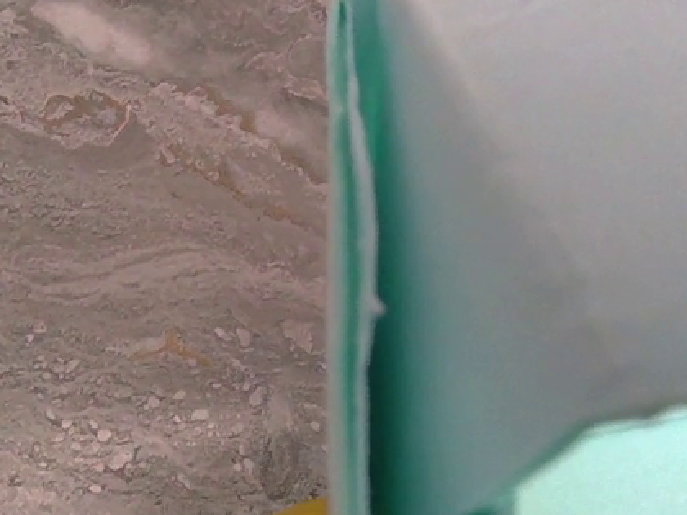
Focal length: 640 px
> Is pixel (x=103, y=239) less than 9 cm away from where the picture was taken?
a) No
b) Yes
a) No
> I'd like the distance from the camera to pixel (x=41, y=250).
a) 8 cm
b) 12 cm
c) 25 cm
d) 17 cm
d) 17 cm
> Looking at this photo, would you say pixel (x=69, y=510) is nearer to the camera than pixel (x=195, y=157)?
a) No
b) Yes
b) Yes
